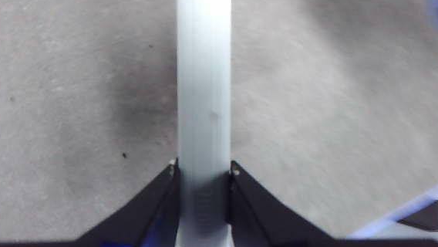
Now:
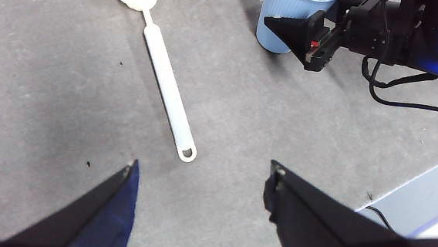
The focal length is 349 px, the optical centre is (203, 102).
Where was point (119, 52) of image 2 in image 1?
[150, 34]
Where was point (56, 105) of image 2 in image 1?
[88, 96]
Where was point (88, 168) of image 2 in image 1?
[124, 160]
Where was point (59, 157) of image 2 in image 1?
[95, 150]
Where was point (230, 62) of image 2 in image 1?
[270, 33]
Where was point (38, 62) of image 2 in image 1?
[68, 53]
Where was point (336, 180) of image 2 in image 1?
[405, 157]
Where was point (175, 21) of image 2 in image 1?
out of view
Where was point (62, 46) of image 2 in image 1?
[89, 34]
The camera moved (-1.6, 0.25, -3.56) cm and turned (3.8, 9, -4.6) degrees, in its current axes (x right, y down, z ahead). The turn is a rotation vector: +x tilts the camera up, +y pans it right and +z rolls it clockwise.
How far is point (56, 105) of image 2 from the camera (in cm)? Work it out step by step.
In image 1: (88, 96)
Lens distortion: small
Corrected for the turn = (88, 96) rotated by (-3.8, -9, 4.6) degrees = (23, 107)
Disparity in x = 23 − 56 = -33 px
Pixels from centre = 23 − 203 = -180 px
Depth = (focal length × move right − pixels from centre × move ahead) / disparity = (349 × (-1.6) − (-180) × (-3.56)) / (-33) = (-558.4 − 640.8) / (-33) = -1199.2 / (-33) = 36.3 cm
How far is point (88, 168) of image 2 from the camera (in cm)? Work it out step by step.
In image 1: (124, 160)
Lens distortion: small
Corrected for the turn = (124, 160) rotated by (-3.8, -9, 4.6) degrees = (57, 178)
Disparity in x = 57 − 88 = -31 px
Pixels from centre = 57 − 203 = -146 px
Depth = (focal length × move right − pixels from centre × move ahead) / disparity = (349 × (-1.6) − (-146) × (-3.56)) / (-31) = (-558.4 − 519.76) / (-31) = -1078.16 / (-31) = 34.8 cm
